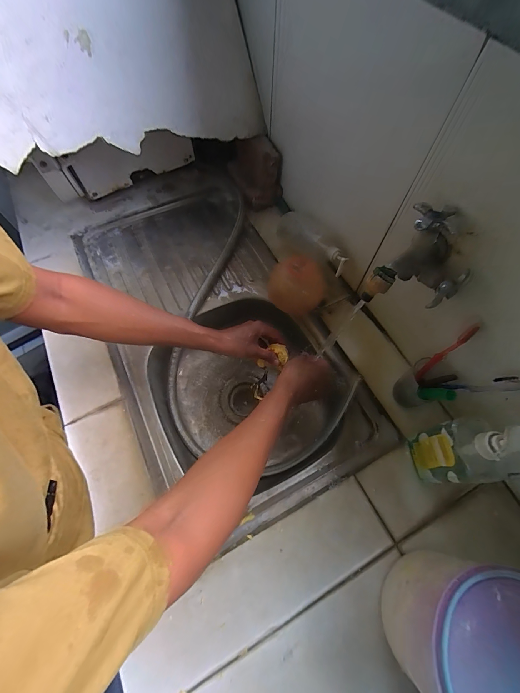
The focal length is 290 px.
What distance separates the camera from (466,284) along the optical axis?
370 millimetres

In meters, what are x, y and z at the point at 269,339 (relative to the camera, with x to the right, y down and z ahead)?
(0.019, -0.013, 0.560)

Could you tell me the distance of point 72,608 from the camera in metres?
0.16

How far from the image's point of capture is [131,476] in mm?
453

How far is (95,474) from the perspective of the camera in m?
0.46

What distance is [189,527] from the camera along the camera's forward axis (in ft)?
0.80

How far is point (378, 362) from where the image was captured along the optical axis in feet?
1.81

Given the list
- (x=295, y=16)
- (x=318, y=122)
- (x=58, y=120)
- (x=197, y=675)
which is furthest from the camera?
(x=318, y=122)

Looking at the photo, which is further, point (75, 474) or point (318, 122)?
point (318, 122)

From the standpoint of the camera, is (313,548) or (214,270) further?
(214,270)

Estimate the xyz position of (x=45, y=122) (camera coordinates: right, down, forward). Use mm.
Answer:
(-345, -361, 464)

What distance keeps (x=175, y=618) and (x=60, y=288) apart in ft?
1.50

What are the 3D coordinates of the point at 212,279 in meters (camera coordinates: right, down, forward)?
(-0.102, -0.143, 0.619)

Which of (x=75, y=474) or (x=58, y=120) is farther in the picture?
(x=58, y=120)

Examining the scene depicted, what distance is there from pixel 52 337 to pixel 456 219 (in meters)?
0.69

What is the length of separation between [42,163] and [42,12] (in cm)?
20.8

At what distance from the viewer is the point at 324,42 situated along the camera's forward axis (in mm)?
401

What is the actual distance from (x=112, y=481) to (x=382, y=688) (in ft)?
1.46

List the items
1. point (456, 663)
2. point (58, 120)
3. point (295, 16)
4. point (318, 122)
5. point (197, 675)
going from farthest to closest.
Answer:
point (318, 122) → point (58, 120) → point (295, 16) → point (197, 675) → point (456, 663)

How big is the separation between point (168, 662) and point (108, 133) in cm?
80.4

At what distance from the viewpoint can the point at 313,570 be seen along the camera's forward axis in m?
0.41

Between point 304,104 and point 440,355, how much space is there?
59.4cm

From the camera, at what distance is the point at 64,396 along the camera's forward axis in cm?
51.1
